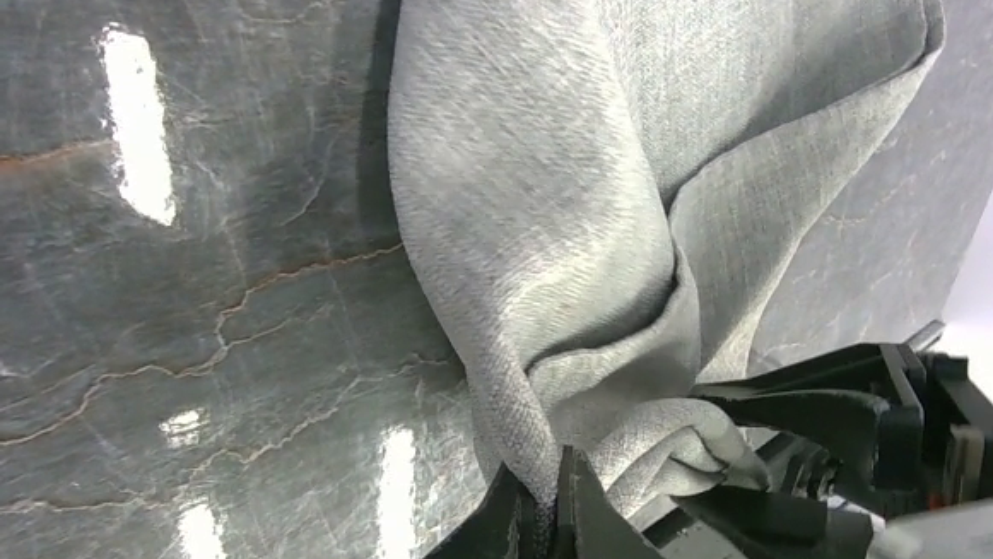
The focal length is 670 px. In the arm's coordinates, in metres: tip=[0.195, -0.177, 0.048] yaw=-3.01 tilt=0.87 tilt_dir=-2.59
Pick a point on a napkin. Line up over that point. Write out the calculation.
Napkin: at (684, 154)
Where the gripper would land: (426, 389)
Error right in the picture: about 0.104 m
Error up in the picture: about 0.042 m
Picture right, in the arm's axes = (cos(yaw), sin(yaw)) = (cos(-3.01), sin(-3.01)) = (-0.991, -0.131)
Picture up, in the arm's axes = (-sin(yaw), cos(yaw)) = (0.131, -0.991)
Move = error right * picture right + error up * picture up = 0.104 * (-0.991, -0.131) + 0.042 * (0.131, -0.991) = (-0.098, -0.055) m
New position = tip + move = (0.195, -0.177) + (-0.098, -0.055) = (0.097, -0.232) m
Distance to move = sqrt((-0.098)^2 + (-0.055)^2) = 0.112 m
Lined up to begin with (within 0.02 m)? 0.112 >= 0.02, so no
